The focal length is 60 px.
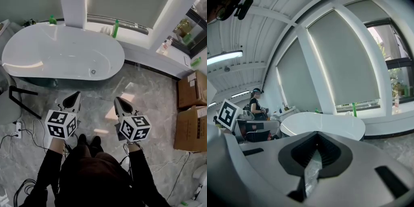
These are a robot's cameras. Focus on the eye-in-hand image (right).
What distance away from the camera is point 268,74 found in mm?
2281

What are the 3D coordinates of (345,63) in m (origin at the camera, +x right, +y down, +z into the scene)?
(0.521, -0.625, 0.735)

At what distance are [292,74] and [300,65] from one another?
355 mm

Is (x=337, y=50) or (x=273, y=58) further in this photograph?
(x=273, y=58)

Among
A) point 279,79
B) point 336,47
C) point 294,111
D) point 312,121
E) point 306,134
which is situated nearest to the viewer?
point 306,134

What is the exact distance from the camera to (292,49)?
1.259 m

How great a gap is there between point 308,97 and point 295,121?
1.943 feet

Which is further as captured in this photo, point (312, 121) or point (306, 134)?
point (312, 121)

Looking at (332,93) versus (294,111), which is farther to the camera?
(294,111)

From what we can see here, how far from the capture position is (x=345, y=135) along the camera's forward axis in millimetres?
764

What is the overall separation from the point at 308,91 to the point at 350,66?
937 mm

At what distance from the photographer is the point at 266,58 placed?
5.400ft

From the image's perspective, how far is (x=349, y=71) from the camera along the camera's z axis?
74.1 centimetres

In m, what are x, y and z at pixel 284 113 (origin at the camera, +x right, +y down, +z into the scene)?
(-0.599, 0.230, 1.374)

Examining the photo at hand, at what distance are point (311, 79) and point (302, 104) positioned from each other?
27.96 inches

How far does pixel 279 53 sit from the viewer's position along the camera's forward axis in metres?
1.432

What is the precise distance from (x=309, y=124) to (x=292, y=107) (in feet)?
2.196

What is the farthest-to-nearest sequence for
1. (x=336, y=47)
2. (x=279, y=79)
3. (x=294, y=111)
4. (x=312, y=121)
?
(x=279, y=79), (x=294, y=111), (x=312, y=121), (x=336, y=47)

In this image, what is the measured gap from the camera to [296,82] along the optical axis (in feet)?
4.947

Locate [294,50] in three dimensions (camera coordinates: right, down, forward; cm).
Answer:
(-43.4, -132.8, 124.5)

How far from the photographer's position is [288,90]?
185.0 centimetres

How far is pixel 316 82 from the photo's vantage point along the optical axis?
1007mm

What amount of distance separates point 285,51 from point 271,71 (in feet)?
3.519
